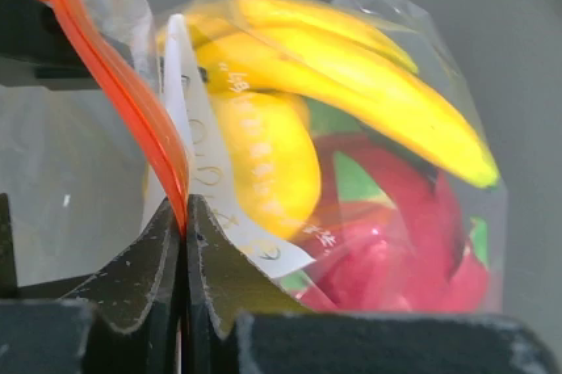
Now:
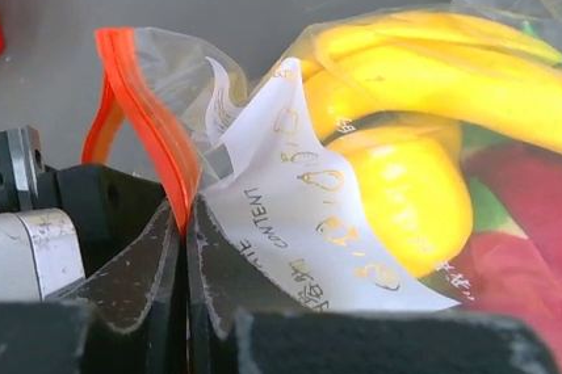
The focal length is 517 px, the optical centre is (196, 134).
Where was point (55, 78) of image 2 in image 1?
hidden
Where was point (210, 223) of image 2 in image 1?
on the gripper
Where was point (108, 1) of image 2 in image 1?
out of view
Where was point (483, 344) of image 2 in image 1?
on the gripper
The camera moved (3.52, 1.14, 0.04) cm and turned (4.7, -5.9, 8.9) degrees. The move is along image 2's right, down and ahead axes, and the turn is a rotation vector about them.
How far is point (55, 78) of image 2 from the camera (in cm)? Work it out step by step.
In image 1: hidden, so can't triangulate
Estimated depth: about 36.0 cm
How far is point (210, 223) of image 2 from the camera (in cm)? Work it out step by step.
In image 1: it moves with the camera, so can't triangulate
Estimated depth: about 12.6 cm
